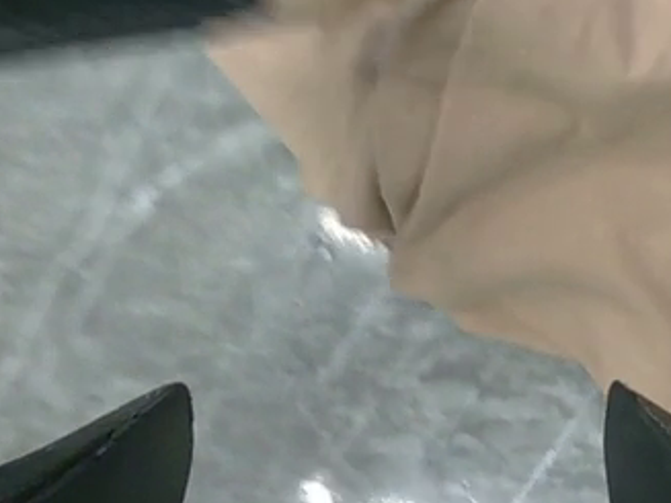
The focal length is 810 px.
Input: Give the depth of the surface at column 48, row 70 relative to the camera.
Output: 19.9in
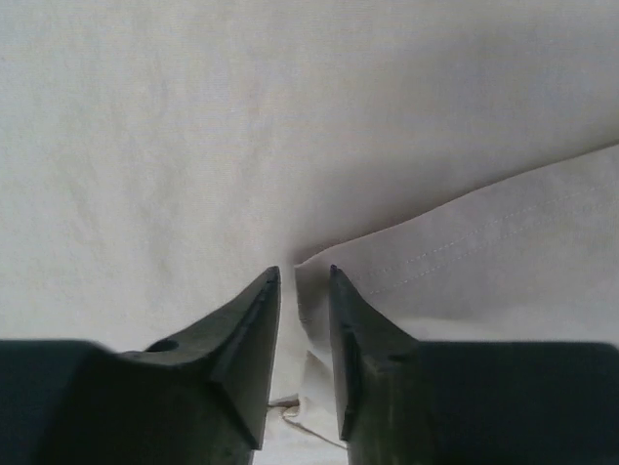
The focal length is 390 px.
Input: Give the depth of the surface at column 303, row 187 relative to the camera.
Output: 6.1in
